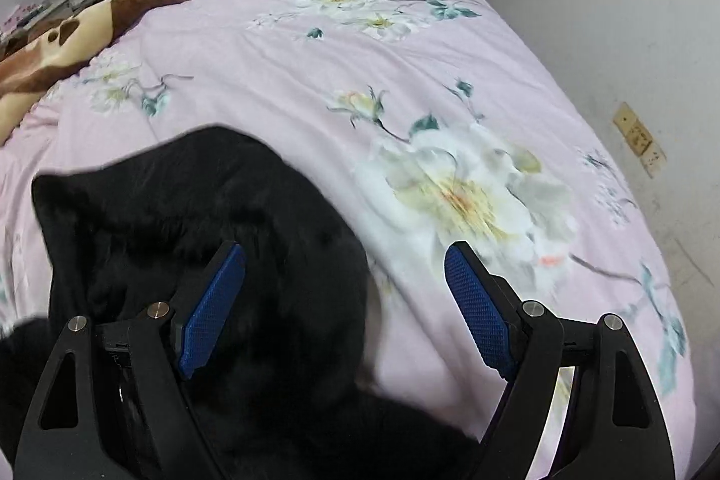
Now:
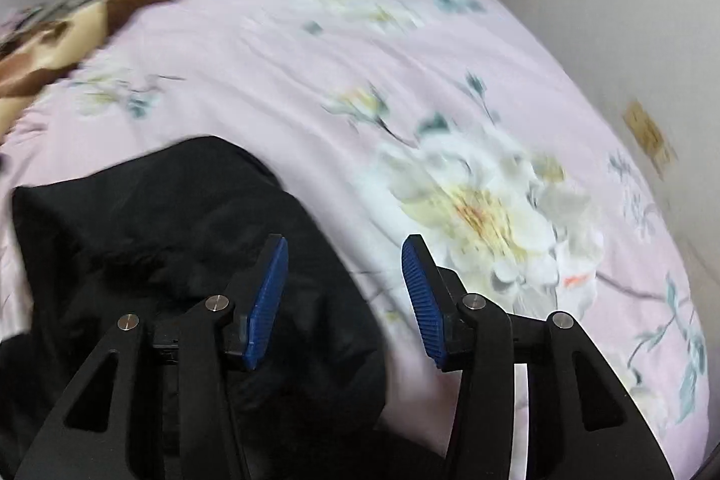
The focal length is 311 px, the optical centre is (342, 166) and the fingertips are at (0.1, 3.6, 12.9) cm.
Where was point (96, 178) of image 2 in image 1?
[113, 167]
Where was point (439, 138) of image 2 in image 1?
[429, 135]
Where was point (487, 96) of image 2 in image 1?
[474, 97]
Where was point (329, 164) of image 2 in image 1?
[332, 156]
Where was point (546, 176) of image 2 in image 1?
[524, 168]
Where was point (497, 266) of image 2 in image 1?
[479, 245]
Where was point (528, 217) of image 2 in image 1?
[508, 204]
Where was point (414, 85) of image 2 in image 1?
[408, 87]
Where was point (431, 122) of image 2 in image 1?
[423, 121]
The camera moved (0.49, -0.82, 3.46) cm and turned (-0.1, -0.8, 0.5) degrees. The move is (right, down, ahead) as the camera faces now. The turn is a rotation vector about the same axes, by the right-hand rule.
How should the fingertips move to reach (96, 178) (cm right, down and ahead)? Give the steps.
Same point in image 1: (113, 167)
Lens distortion: too large to triangulate
Depth ~ 21.9 cm
Right of the camera ~ -22.6 cm
Down from the camera ~ 1.1 cm
Offset = (right, down, depth) - fingertips = (-22.6, 1.1, 21.9) - (0.1, 3.6, 12.9) = (-22.7, -2.5, 9.0) cm
Between the fingers? no
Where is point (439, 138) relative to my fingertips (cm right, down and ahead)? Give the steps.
Same point in image 1: (429, 135)
Lens distortion: small
Corrected for the turn = (429, 135) rotated by (0.1, 0.8, -0.5) degrees = (433, 134)
Shift in x = 433 - 439 = -6 px, too small to triangulate
Depth ~ 27.3 cm
Right of the camera ~ 8.8 cm
Down from the camera ~ -2.5 cm
Offset = (right, down, depth) - fingertips = (8.8, -2.5, 27.3) - (0.1, 3.6, 12.9) = (8.7, -6.1, 14.4) cm
Between the fingers? no
